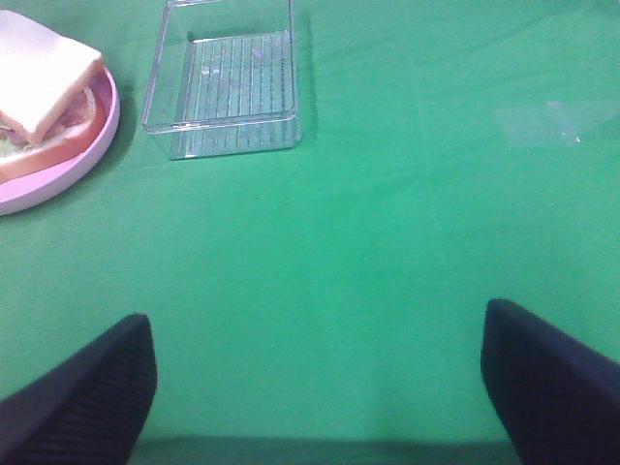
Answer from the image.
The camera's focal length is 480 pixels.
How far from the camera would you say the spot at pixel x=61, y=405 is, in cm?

Close to 7.9 centimeters.

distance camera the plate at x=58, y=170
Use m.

Its depth is about 0.446 meters.

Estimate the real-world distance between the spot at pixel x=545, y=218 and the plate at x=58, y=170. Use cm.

Looks like 41.9 centimeters.

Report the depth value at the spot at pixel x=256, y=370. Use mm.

The depth is 331 millimeters.

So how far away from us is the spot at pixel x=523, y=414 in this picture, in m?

It's roughly 0.102 meters from the lens.

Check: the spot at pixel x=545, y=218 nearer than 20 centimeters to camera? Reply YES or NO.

NO

